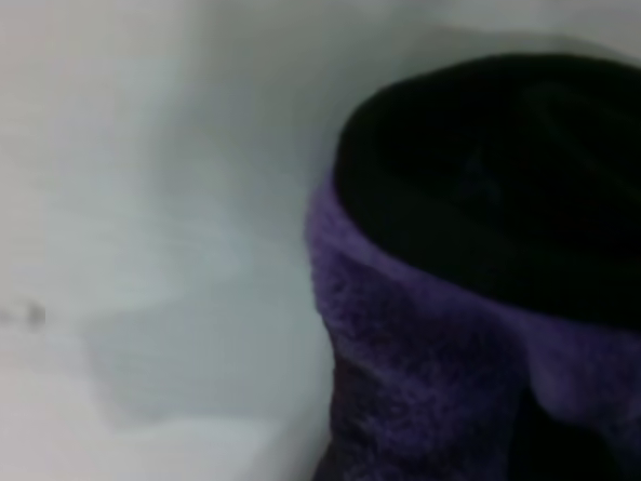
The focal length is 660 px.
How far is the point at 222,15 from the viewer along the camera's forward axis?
9.4 cm

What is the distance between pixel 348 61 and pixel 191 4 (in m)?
0.02

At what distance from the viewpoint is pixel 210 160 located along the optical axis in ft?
0.35

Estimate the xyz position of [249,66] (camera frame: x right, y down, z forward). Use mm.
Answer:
(-11, -26, 98)

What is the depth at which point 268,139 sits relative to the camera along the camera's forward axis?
0.11m

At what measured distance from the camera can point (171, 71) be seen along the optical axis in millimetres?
98

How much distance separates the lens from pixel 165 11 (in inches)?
3.66

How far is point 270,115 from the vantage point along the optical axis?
0.10 meters

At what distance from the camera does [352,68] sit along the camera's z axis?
102mm

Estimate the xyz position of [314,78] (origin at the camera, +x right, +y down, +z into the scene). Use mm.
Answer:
(-1, -25, 101)

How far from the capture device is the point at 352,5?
0.10 metres
